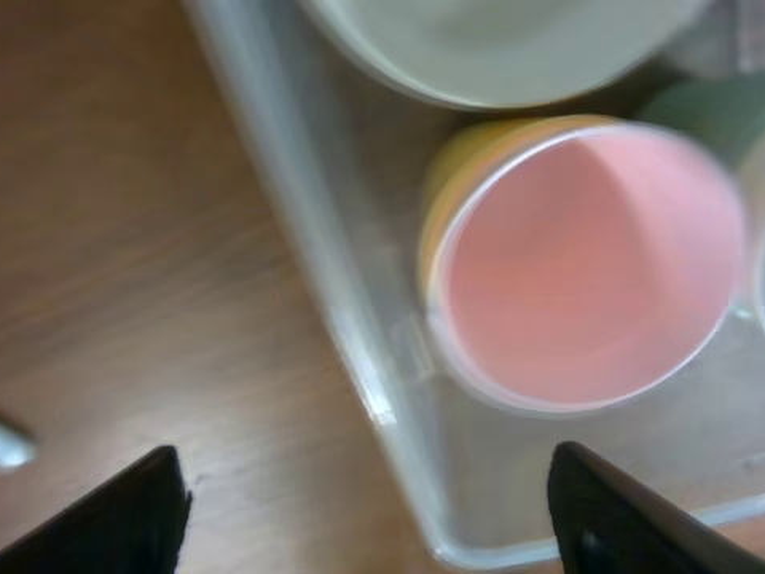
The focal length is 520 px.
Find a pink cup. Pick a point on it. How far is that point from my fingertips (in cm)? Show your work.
Where the fingertips would meet: at (368, 471), depth ≈ 9.5 cm
Pink cup: at (631, 302), depth ≈ 14.7 cm
Ahead = object depth − fingertip depth = 14.7 − 9.5 = 5.2 cm
Right of the fingertips ≈ 7.4 cm
Down from the fingertips ≈ -3.0 cm
Straight-line distance = √(ahead² + right² + down²) = √(5.2² + 7.4² + (-3.0)²) = 9.5 cm
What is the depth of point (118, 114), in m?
0.212
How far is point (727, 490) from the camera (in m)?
0.305
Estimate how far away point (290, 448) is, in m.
0.288
